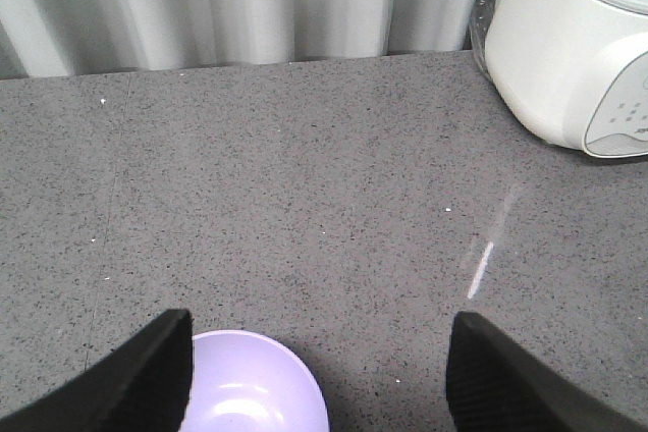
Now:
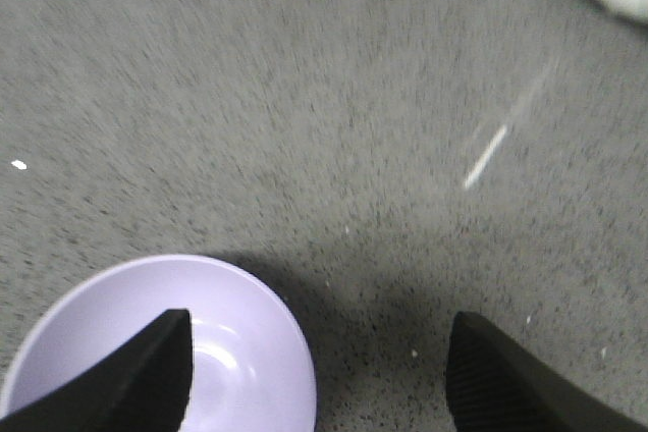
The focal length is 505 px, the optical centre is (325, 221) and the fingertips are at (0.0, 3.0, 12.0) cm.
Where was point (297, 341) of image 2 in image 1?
[314, 389]
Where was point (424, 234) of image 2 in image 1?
[412, 318]
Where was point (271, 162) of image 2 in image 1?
[292, 268]
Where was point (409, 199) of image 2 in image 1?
[399, 292]
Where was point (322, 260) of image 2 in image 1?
[333, 341]
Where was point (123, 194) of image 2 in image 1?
[183, 296]
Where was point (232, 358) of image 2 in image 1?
[265, 413]
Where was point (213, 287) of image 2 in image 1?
[251, 355]
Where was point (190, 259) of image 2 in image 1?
[235, 332]
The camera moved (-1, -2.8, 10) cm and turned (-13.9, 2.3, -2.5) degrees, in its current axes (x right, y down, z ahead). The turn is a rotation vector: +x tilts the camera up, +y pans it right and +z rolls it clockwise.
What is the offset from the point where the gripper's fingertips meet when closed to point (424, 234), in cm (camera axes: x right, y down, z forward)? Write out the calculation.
Match in image 1: (412, 318)
Lens distortion: small
Without the rotation = (412, 318) rotated by (13.9, -2.3, 2.5) degrees = (388, 197)
Parallax in y = 197 - 234 = -37 px
Pixels from centre = 197 - 221 = -24 px
Depth = (focal length * move down - pixels from centre * move ahead) / parallax = (505 * (-2.8) - (-24) * 10) / (-37) = (-1414 - (-240)) / (-37) = -1174 / (-37) = 31.7 cm
Right of the camera = (x - centre x) * depth / focal length = (424 - 325) * 31.7 / 505 = 6.2 cm
Down from the camera = (y - centre y) * depth / focal length = (234 - 221) * 31.7 / 505 = 0.8 cm
Offset = (right, down, depth) - fingertips = (6.2, 0.8, 31.7) - (0.0, 3.0, 12.0) = (6.2, -2.2, 19.7) cm
Between the fingers? no
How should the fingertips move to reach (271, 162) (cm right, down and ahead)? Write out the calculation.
Match in image 1: (292, 268)
Lens distortion: small
Without the rotation = (292, 268) rotated by (13.9, -2.3, 2.5) degrees = (272, 143)
Parallax in y = 143 - 162 = -19 px
Pixels from centre = 143 - 221 = -78 px
Depth = (focal length * move down - pixels from centre * move ahead) / parallax = (505 * (-2.8) - (-78) * 10) / (-19) = (-1414 - (-780)) / (-19) = -634 / (-19) = 33.4 cm
Right of the camera = (x - centre x) * depth / focal length = (271 - 325) * 33.4 / 505 = -3.6 cm
Down from the camera = (y - centre y) * depth / focal length = (162 - 221) * 33.4 / 505 = -3.9 cm
Offset = (right, down, depth) - fingertips = (-3.6, -3.9, 33.4) - (0.0, 3.0, 12.0) = (-3.6, -6.9, 21.4) cm
Between the fingers? no
